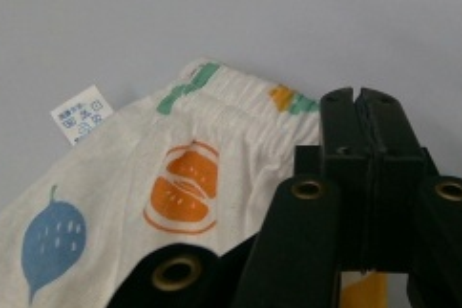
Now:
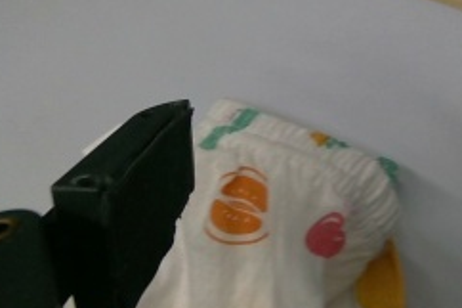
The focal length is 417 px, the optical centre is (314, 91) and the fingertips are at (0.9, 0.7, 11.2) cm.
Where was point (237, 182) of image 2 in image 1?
[187, 159]
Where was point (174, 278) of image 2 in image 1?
[105, 261]
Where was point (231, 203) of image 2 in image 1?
[178, 183]
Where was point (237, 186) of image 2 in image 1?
[187, 164]
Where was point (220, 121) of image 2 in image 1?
[182, 79]
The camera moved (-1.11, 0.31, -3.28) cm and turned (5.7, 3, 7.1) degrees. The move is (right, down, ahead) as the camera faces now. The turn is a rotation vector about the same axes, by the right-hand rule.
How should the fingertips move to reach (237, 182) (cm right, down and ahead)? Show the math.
In image 1: (187, 159)
Lens distortion: small
With the camera's turn undone = (187, 159) rotated by (-5.7, -3, -7.1) degrees = (172, 221)
Disparity in x = 172 − 237 = -65 px
Pixels from centre = 172 − 314 = -142 px
Depth = (focal length × move right − pixels from centre × move ahead) ÷ disparity = (417 × (-1.11) − (-142) × (-3.28)) ÷ (-65) = (-462.87 − 465.76) ÷ (-65) = -928.63 ÷ (-65) = 14.3 cm
Right of the camera = (x − centre x) × depth ÷ focal length = (237 − 314) × 14.3 ÷ 417 = -2.6 cm
Down from the camera = (y − centre y) × depth ÷ focal length = (182 − 91) × 14.3 ÷ 417 = 3.1 cm
From the fingertips = (right, down, depth) − fingertips = (-2.6, 3.1, 14.3) − (0.9, 0.7, 11.2) = (-3.5, 2.4, 3.1) cm
Would the fingertips close on that exact spot? no
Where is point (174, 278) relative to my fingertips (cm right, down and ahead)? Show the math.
In image 1: (105, 261)
Lens distortion: small
With the camera's turn undone = (105, 261) rotated by (-5.7, -3, -7.1) degrees = (93, 346)
Disparity in x = 93 − 174 = -81 px
Pixels from centre = 93 − 314 = -221 px
Depth = (focal length × move right − pixels from centre × move ahead) ÷ disparity = (417 × (-1.11) − (-221) × (-3.28)) ÷ (-81) = (-462.87 − 724.88) ÷ (-81) = -1187.75 ÷ (-81) = 14.7 cm
Right of the camera = (x − centre x) × depth ÷ focal length = (174 − 314) × 14.7 ÷ 417 = -4.9 cm
Down from the camera = (y − centre y) × depth ÷ focal length = (278 − 91) × 14.7 ÷ 417 = 6.6 cm
From the fingertips = (right, down, depth) − fingertips = (-4.9, 6.6, 14.7) − (0.9, 0.7, 11.2) = (-5.8, 5.9, 3.5) cm
Would the fingertips close on that exact spot? no
